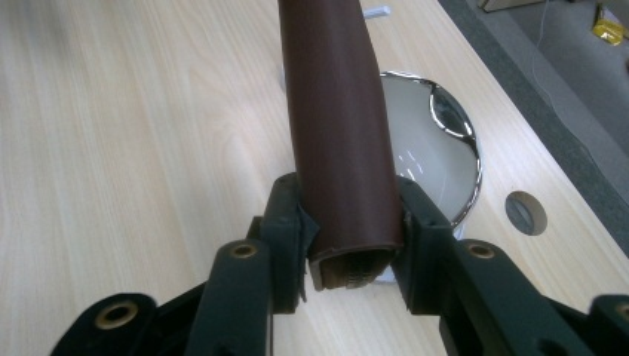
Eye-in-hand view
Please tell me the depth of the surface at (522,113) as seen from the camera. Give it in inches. 54.9 in
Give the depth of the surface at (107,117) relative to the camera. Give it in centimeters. 29.1 cm
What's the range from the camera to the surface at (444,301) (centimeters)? 7.3 cm
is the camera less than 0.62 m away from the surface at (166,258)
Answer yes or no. Yes
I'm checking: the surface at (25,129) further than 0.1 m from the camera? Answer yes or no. Yes
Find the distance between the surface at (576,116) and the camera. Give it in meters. 1.448 m
